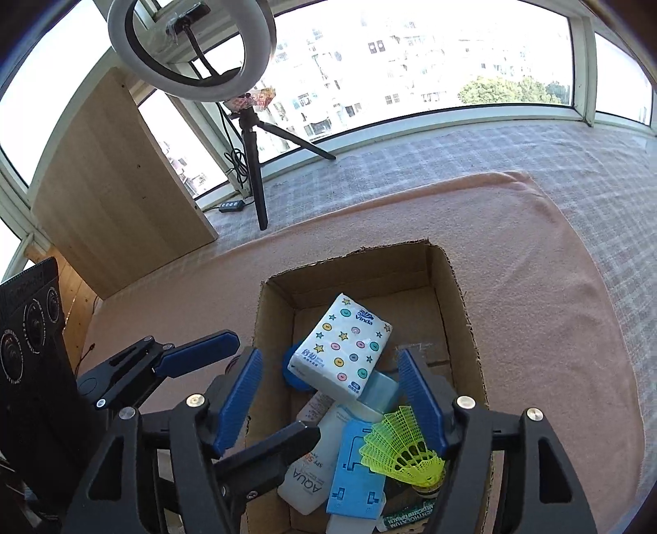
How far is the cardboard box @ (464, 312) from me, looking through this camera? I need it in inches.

6.1 in

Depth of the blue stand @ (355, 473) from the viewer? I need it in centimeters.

14.1 cm

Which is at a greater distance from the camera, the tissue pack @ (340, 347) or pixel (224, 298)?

pixel (224, 298)

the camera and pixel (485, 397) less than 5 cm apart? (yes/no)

no

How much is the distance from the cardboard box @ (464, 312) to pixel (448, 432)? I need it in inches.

4.4 in

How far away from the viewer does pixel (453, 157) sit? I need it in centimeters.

33.7 cm

